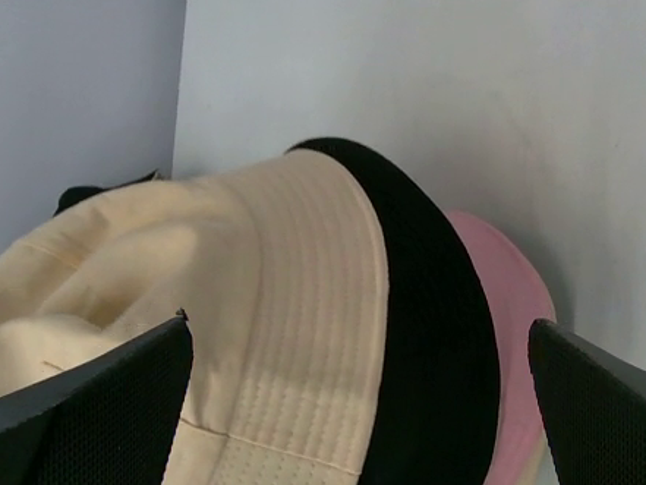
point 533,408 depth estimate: 33.1 cm
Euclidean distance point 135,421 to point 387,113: 46.9 cm
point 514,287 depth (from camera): 34.6 cm
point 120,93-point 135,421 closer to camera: point 135,421
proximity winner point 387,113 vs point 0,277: point 0,277
